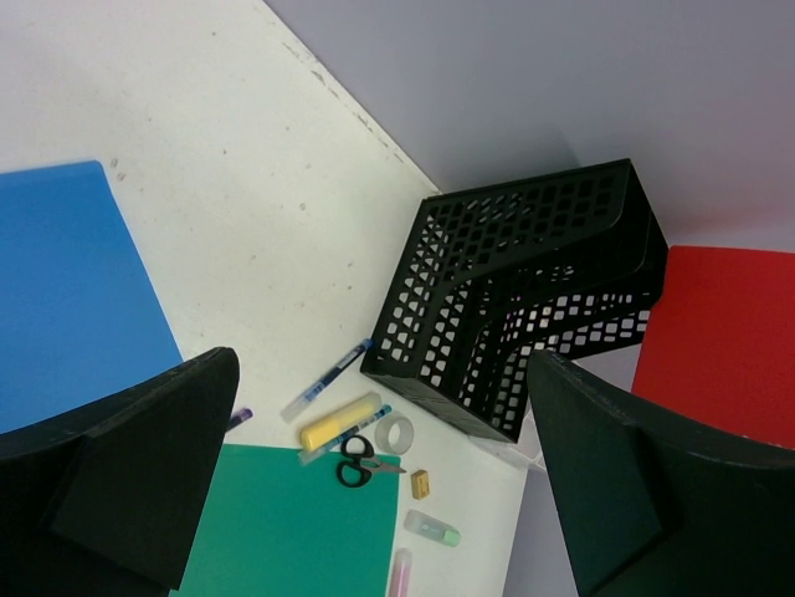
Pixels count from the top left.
Question: If a scanner moves across this frame left to right, which of the blue folder at (83,326) or the green folder at (282,531) gets scanned earlier?
Answer: The blue folder.

Question: Suppose a light puff of air blows the green folder at (282,531) slightly toward the camera's left. Do the green folder at (282,531) and the blue folder at (83,326) end up further apart or closer together?
Answer: Closer together.

